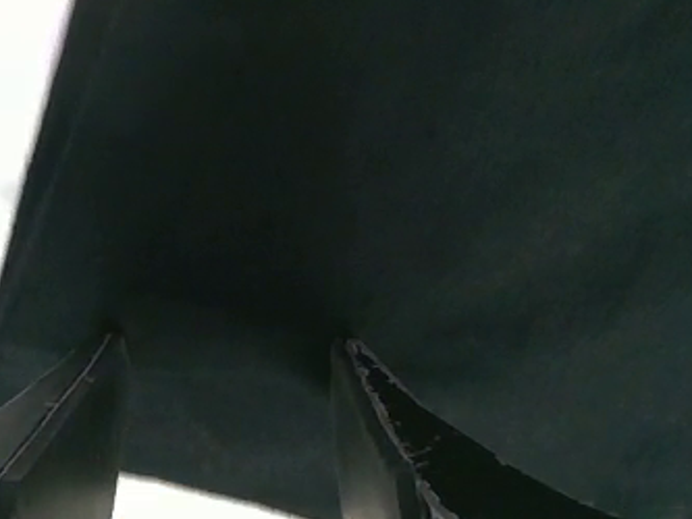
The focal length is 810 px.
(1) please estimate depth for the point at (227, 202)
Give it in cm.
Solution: 13.0
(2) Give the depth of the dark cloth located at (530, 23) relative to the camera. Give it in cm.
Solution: 11.0
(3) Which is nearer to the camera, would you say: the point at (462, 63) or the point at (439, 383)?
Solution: point at (462, 63)
